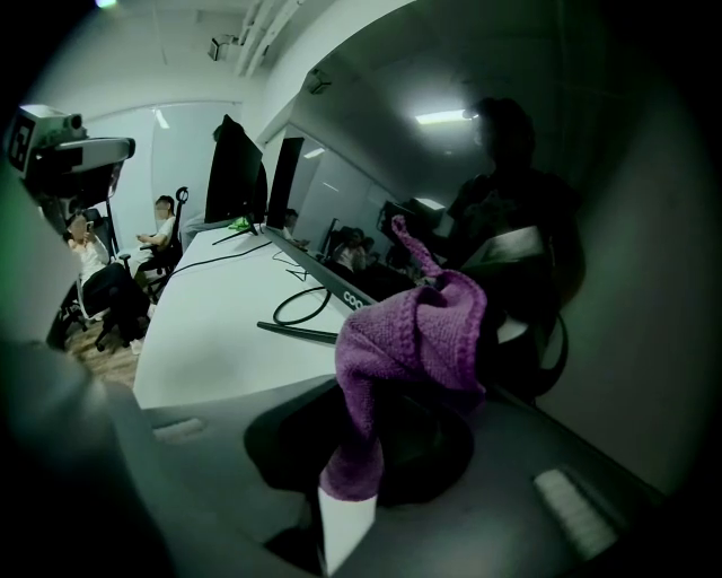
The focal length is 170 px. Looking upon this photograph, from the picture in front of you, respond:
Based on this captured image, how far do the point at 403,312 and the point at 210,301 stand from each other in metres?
0.372

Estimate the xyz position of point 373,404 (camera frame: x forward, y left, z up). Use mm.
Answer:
(82, -8, -62)

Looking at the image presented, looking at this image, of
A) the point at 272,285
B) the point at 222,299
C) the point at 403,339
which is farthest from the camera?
the point at 272,285

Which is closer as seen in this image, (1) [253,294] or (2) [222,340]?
(2) [222,340]

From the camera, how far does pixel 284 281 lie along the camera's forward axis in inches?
15.29

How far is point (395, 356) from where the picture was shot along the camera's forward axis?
7.9 centimetres

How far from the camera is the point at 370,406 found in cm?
8.2

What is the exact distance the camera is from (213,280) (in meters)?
0.350

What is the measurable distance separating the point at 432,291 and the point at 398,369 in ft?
0.142

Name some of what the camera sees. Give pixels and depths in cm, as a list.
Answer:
- cloth (412, 333): 7.5 cm

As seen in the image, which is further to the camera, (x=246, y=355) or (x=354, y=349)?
(x=246, y=355)

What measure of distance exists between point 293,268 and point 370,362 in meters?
0.435

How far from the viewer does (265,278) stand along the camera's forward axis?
0.391m

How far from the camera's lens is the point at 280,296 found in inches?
12.98

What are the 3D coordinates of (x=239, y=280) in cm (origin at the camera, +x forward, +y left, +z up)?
(36.7, 29.0, 2.3)

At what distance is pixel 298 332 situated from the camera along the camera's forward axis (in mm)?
241

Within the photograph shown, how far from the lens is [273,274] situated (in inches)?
16.23

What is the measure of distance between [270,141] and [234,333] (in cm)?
265.3
